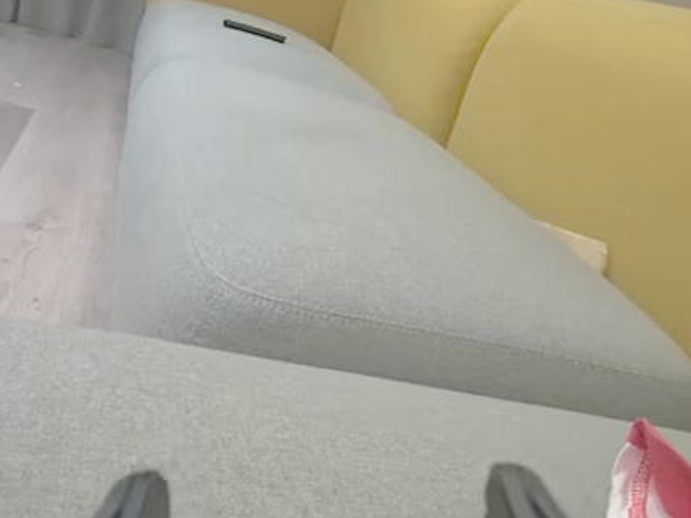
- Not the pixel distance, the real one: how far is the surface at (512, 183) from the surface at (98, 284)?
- 0.7 m
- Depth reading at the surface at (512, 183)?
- 1.5 m
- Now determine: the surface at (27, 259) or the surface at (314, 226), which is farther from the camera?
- The surface at (27, 259)
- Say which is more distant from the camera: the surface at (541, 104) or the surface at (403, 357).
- The surface at (541, 104)
